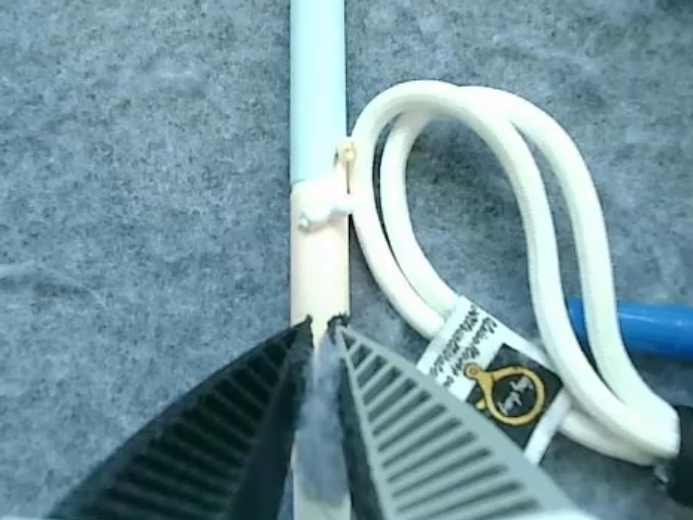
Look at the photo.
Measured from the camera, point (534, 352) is 13 centimeters away.
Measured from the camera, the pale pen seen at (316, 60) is 14 centimeters away.
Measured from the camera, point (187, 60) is 15 centimeters away.
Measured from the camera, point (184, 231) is 15 centimeters away.
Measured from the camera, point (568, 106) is 14 centimeters away.
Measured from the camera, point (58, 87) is 16 centimeters away.
